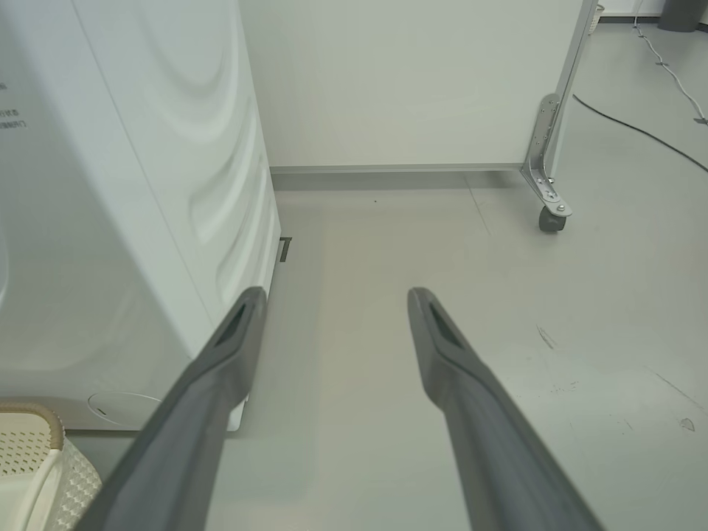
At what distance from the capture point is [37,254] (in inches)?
8.88

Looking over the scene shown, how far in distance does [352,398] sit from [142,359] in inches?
11.16

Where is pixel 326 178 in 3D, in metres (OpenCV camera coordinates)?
(-0.078, -0.232, 0.972)

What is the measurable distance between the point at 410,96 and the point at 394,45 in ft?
0.315

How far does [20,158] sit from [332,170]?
698 mm

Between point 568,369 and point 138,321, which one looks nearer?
point 138,321

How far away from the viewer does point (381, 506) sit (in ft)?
1.279

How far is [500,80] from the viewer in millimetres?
745

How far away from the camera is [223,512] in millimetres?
378

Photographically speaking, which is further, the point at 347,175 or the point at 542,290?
the point at 347,175

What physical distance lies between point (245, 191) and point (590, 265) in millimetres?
633

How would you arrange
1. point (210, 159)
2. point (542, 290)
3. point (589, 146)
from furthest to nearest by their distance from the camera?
point (589, 146) → point (542, 290) → point (210, 159)

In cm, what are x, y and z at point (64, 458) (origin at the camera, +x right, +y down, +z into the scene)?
(-27.1, 18.0, 29.7)

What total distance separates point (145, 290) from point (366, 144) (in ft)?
2.128

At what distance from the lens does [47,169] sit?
0.188m

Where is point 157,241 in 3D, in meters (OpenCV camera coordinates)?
(-0.149, -0.019, 0.263)

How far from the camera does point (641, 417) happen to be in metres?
0.480

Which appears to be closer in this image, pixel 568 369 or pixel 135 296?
pixel 135 296

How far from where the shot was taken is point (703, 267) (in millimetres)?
702

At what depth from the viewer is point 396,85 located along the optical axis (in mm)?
743

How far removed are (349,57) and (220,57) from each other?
341 millimetres

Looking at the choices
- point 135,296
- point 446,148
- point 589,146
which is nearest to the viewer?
point 135,296

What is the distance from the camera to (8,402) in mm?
325
